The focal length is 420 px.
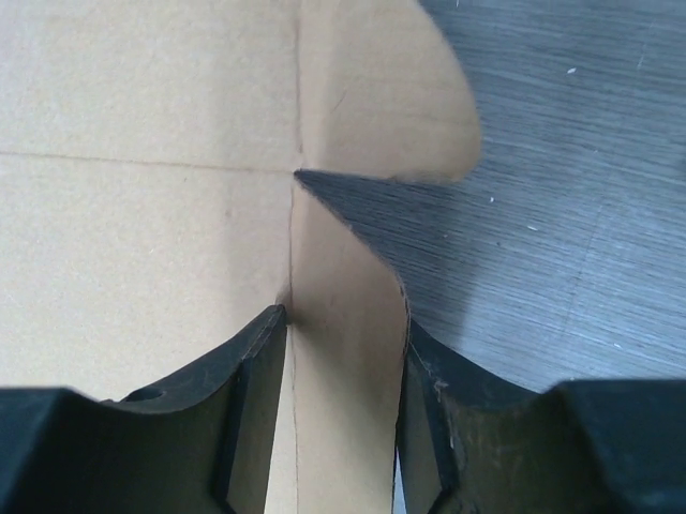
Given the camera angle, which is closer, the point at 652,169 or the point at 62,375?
the point at 652,169

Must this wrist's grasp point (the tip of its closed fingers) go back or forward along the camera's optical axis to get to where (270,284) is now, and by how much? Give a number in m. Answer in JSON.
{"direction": "forward", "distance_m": 0.068}

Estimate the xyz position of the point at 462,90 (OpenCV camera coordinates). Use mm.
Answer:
(54, -73, 179)

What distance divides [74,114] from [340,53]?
0.15 metres

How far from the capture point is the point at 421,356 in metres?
0.10

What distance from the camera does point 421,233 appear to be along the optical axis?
0.20 meters

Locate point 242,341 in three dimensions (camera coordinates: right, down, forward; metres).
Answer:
(-0.024, 0.020, 0.108)

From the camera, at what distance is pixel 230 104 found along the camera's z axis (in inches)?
8.07

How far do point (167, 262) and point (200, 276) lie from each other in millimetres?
22

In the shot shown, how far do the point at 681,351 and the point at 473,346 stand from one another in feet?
0.28

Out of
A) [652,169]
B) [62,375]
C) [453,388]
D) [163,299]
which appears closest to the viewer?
[453,388]

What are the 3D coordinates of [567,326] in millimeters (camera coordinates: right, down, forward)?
(105, 29, 191)

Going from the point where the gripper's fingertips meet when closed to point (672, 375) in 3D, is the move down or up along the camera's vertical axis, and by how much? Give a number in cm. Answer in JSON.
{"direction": "down", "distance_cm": 3.2}

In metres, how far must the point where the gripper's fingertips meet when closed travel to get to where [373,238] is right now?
0.07

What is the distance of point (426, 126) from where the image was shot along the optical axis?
0.19 meters

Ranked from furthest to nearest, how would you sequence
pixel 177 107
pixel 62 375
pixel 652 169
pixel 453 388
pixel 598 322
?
pixel 62 375 > pixel 177 107 > pixel 598 322 > pixel 652 169 > pixel 453 388

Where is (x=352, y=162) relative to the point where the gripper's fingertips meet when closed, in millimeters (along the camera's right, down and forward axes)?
(9, -66, 53)

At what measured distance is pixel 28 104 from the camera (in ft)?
0.75

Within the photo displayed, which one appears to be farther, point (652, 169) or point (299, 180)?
point (299, 180)

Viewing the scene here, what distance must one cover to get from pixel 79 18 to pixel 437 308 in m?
0.23

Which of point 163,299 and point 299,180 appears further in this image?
point 163,299

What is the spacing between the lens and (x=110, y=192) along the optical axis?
233mm

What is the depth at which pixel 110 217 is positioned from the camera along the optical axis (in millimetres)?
237

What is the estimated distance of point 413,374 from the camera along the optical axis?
0.09 m

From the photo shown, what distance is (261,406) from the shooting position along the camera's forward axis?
100mm

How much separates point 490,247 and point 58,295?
0.25 meters

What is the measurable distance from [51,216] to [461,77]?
0.23 m
